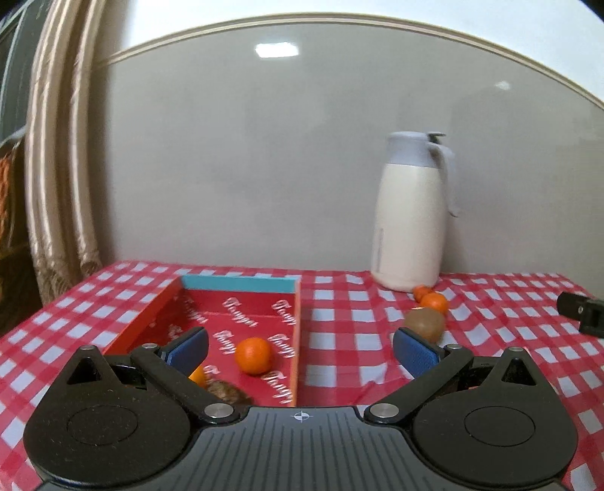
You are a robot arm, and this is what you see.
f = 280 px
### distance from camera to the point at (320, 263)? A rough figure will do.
About 60 centimetres

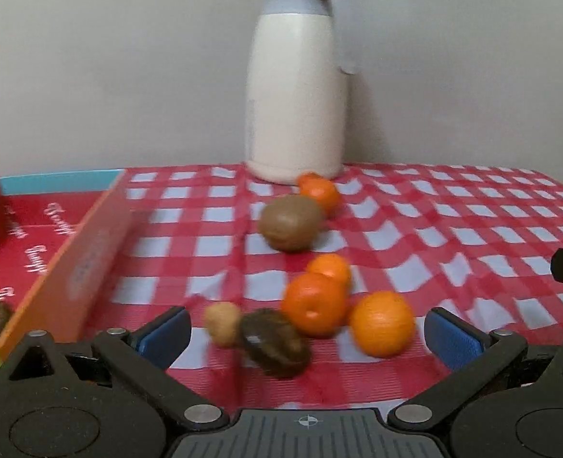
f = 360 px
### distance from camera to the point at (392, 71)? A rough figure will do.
About 52 centimetres

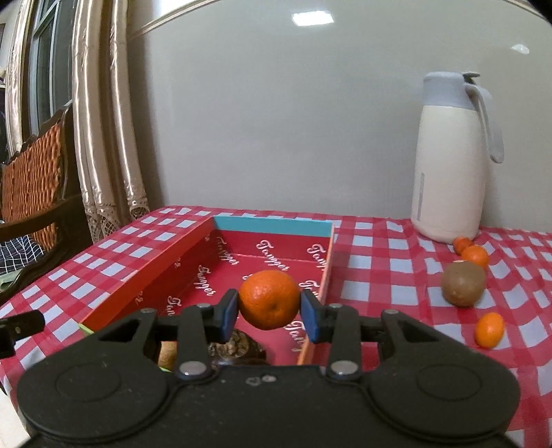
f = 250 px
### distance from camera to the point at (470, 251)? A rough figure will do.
About 25 centimetres

